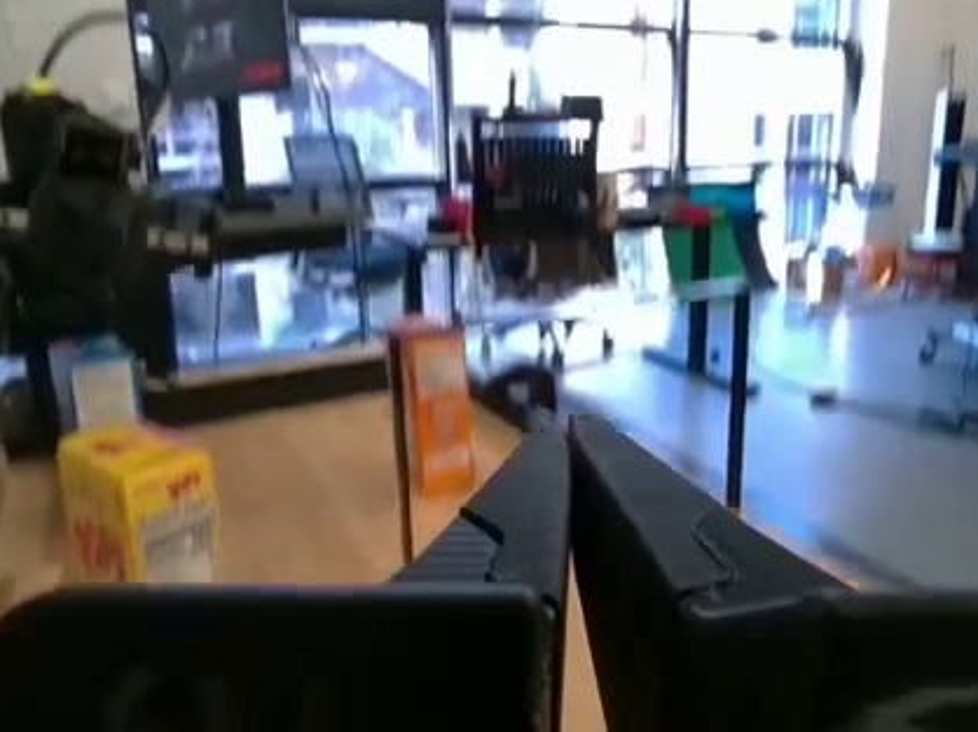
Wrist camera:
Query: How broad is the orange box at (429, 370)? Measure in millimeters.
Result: Best guess: 50 millimeters.
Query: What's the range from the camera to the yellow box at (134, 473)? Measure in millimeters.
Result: Roughly 337 millimeters from the viewpoint.
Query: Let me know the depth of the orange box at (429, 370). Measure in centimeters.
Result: I'd estimate 55.2 centimeters.
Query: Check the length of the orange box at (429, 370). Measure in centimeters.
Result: It's about 13.1 centimeters long.
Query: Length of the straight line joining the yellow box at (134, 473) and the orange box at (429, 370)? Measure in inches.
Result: ~9.6 inches
